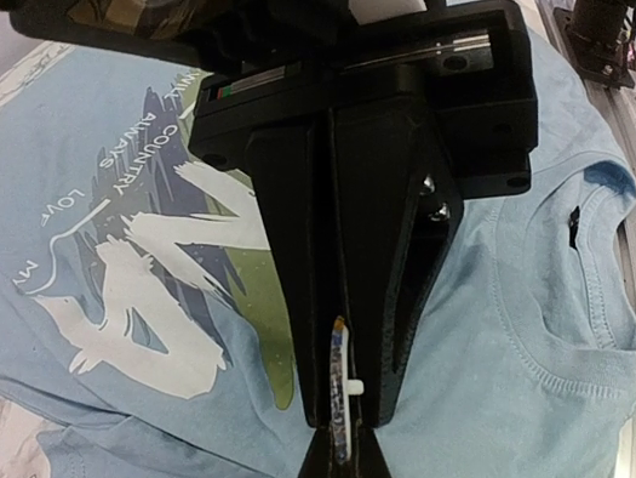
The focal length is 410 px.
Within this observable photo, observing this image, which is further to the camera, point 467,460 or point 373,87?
point 467,460

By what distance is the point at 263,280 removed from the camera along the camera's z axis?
205 millimetres

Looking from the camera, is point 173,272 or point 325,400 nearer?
point 325,400

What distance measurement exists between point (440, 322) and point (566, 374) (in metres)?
0.066

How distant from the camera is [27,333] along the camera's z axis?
0.191 metres

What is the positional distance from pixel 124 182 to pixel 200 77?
13.4cm

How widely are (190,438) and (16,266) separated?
172 mm

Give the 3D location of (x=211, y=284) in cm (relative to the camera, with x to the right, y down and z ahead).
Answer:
(-5.5, 2.3, 20.5)

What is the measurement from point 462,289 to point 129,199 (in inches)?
8.25

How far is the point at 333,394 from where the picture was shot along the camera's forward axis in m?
0.088

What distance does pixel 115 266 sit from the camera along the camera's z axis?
0.215m

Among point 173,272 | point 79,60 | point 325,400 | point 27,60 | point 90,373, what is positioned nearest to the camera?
point 325,400

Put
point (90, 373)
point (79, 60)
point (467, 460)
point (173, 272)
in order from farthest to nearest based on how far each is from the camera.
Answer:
point (79, 60), point (173, 272), point (90, 373), point (467, 460)

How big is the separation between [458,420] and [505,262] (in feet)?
0.279

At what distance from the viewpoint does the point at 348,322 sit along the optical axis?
0.094 meters

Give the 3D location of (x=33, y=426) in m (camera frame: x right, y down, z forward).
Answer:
(-0.148, 0.096, 0.162)

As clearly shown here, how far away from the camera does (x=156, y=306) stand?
0.198m

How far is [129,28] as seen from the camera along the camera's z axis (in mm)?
52

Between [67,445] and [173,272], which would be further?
[173,272]

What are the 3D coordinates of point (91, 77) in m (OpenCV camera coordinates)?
(-0.246, -0.171, 0.371)

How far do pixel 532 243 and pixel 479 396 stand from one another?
9.0 centimetres

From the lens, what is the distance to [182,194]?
0.248 metres

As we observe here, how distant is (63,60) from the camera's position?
419 millimetres
